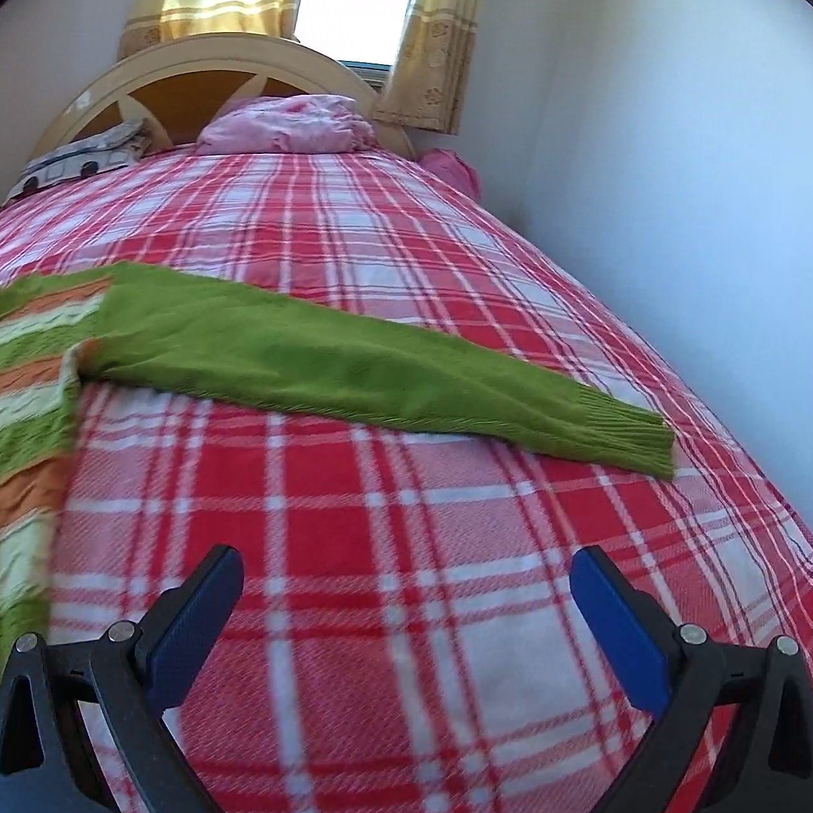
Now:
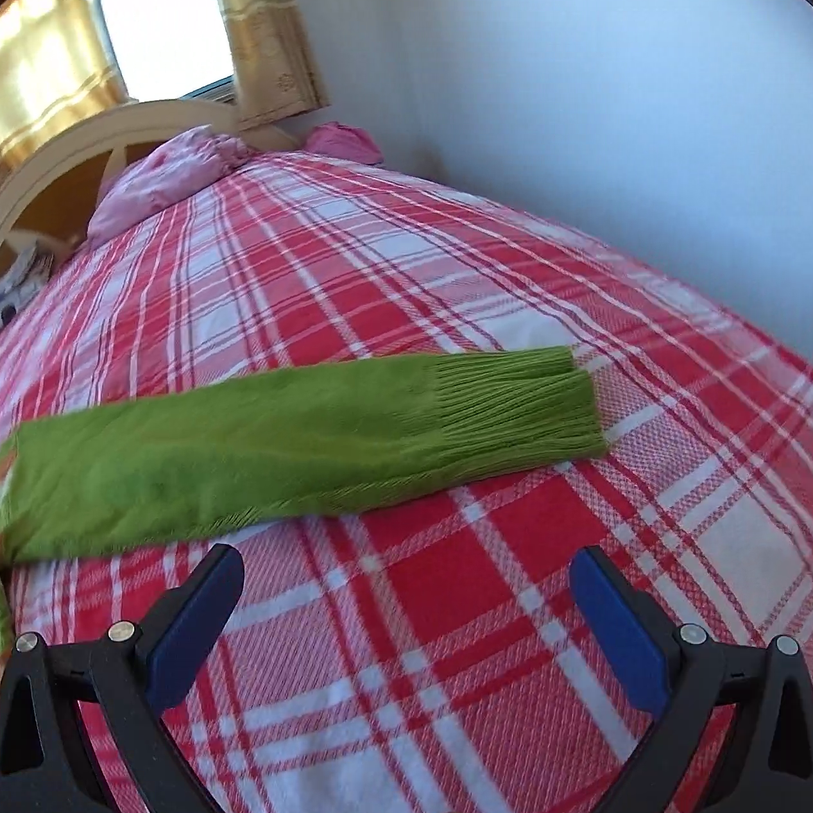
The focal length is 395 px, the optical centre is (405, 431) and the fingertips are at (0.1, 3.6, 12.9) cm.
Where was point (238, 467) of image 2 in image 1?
[464, 386]
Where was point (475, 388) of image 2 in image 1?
[605, 411]
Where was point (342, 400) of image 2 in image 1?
[516, 380]
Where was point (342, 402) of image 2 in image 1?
[517, 382]
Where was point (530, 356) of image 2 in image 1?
[635, 409]
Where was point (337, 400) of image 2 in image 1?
[512, 379]
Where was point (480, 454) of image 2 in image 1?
[613, 448]
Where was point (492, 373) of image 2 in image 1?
[615, 408]
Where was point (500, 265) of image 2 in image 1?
[606, 344]
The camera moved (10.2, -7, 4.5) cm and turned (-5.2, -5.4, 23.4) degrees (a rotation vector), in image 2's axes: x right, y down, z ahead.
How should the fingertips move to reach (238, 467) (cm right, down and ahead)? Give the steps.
In image 1: (464, 386)
Lens distortion: small
With the camera's turn undone = (464, 386) rotated by (5.2, 5.4, -23.4) degrees = (472, 321)
Disparity in x = 472 - 238 = 234 px
Pixels from centre = 472 - 405 = 67 px
Depth = (focal length * move right - pixels from centre * move ahead) / disparity = (395 * 10.2 - 67 * 4.5) / 234 = (4029 - 301.5) / 234 = 3727.5 / 234 = 15.9 cm
Right of the camera: about -7.2 cm
Down from the camera: about 1.5 cm
Offset = (right, down, depth) - fingertips = (-7.2, 1.5, 15.9) - (0.1, 3.6, 12.9) = (-7.3, -2.1, 3.0) cm
Would the fingertips close on that exact spot? no
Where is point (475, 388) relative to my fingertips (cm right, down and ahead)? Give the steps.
In image 1: (605, 411)
Lens distortion: too large to triangulate
Depth by eye: about 17.5 cm
Right of the camera = (x - centre x) * depth / focal length = (475 - 405) * 17.5 / 395 = 3.1 cm
Down from the camera = (y - centre y) * depth / focal length = (388 - 431) * 17.5 / 395 = -1.9 cm
Offset = (right, down, depth) - fingertips = (3.1, -1.9, 17.5) - (0.1, 3.6, 12.9) = (3.0, -5.5, 4.6) cm
Would the fingertips close on that exact spot? no
